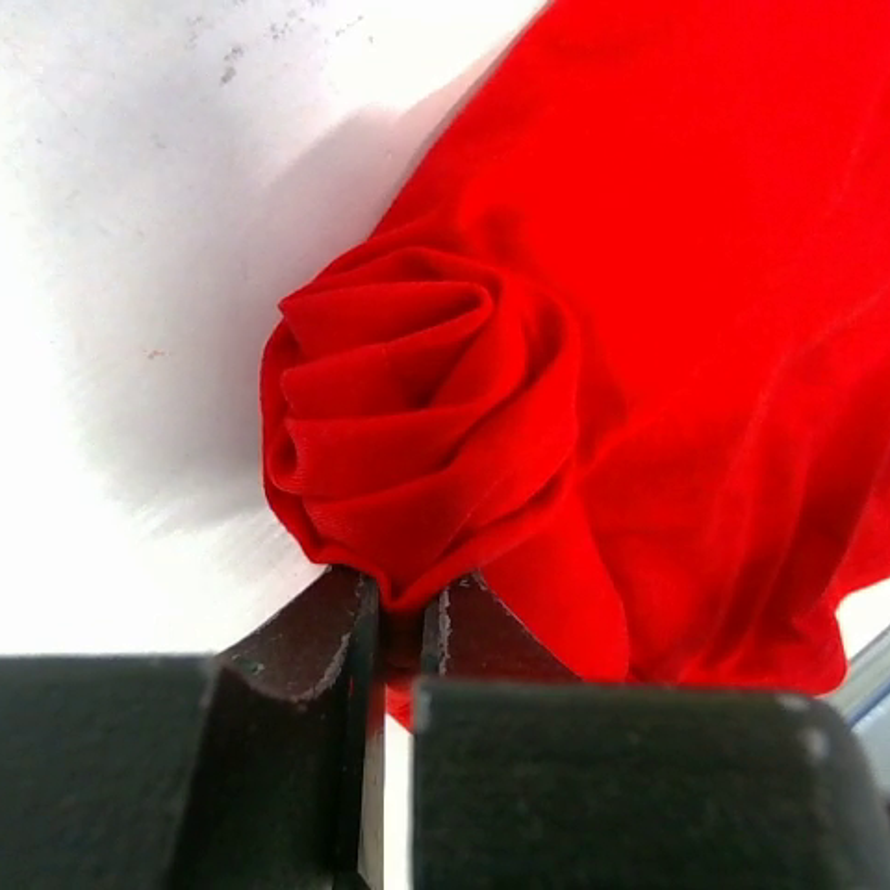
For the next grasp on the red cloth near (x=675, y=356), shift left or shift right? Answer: right
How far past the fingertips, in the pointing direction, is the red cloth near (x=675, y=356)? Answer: approx. 4.2 cm
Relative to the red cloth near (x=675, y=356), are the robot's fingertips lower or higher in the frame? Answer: lower
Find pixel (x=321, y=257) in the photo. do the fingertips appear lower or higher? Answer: lower
